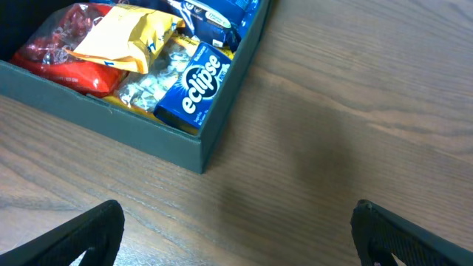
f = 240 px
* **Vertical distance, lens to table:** 0.212 metres
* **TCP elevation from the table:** 0.112 metres
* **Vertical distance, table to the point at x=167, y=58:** 0.035 metres
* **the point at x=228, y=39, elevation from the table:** 0.055 metres
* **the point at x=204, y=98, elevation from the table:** 0.058 metres
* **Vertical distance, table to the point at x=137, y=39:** 0.070 metres
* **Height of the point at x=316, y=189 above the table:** 0.000 metres
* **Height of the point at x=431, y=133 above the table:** 0.000 metres
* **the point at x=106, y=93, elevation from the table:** 0.046 metres
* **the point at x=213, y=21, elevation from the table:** 0.063 metres
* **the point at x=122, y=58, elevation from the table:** 0.067 metres
